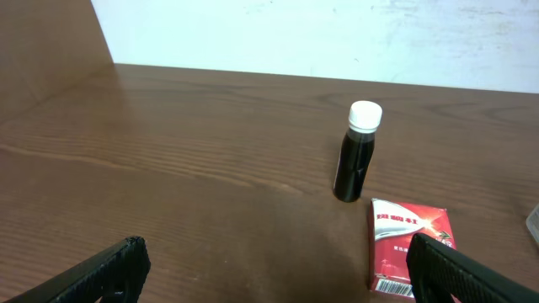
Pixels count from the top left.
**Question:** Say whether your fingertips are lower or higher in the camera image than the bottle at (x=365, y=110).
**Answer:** lower

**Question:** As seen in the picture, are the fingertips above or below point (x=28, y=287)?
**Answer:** above

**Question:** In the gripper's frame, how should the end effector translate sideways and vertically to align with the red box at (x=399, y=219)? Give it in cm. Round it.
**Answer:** right 12, down 10

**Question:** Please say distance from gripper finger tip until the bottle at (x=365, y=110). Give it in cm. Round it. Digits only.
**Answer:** 19

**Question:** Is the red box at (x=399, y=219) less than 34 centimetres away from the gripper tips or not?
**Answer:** yes

